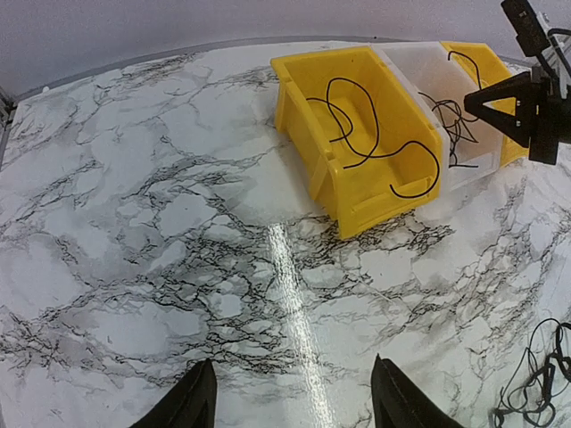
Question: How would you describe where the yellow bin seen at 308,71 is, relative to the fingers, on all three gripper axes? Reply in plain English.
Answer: Estimate: 0.6 inches to the right, 4.2 inches up and 10.5 inches forward.

